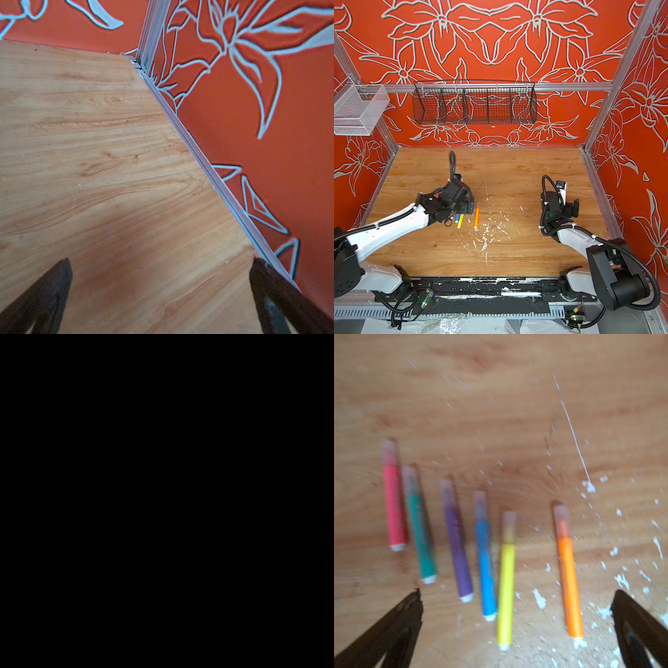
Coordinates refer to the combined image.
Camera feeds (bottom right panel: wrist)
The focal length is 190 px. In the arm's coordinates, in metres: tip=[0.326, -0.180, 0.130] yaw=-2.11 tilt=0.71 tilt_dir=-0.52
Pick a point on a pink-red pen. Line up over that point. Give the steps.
Pink-red pen: at (395, 505)
Spot straight below the gripper: (513, 570)
Offset right in the image ~ -0.143 m
Offset up in the image ~ 0.072 m
Image right, in the arm's axes = (cos(yaw), sin(yaw)) = (cos(-2.11), sin(-2.11)) = (-0.513, -0.858)
Image up, in the arm's axes = (-sin(yaw), cos(yaw)) = (0.858, -0.513)
Move = offset right * image right + offset up * image up = -0.143 * (-0.513, -0.858) + 0.072 * (0.858, -0.513) = (0.135, 0.086) m
Target = tip + move = (0.326, -0.180) + (0.135, 0.086) = (0.461, -0.094) m
Distance to move = sqrt(0.135**2 + 0.086**2) = 0.160 m
Lined up before the move (within 0.02 m)? 0.160 >= 0.02, so no
